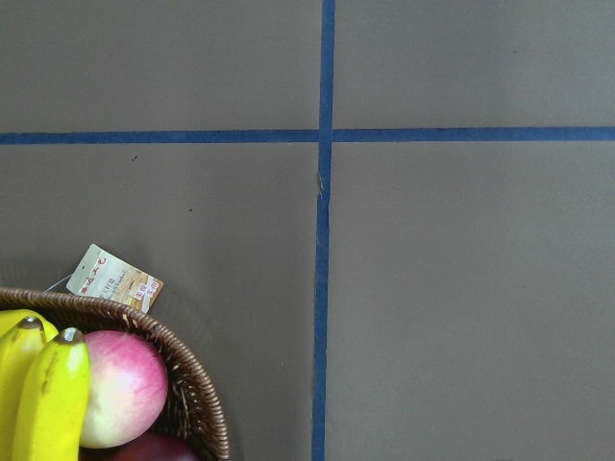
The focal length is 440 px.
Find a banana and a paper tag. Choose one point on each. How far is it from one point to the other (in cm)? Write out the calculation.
Banana: at (56, 384), depth: about 26.0 cm
Paper tag: at (101, 276), depth: about 36.6 cm
Difference in the image plane: about 5.7 cm
Depth difference = 36.6 - 26.0 = 10.6 cm
Distance = sqrt(difference in the image plane^2 + depth difference^2) = sqrt(5.7^2 + 10.6^2) = 12.0 cm
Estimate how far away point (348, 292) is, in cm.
34.8
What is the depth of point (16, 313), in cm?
34.1
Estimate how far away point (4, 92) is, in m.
0.389
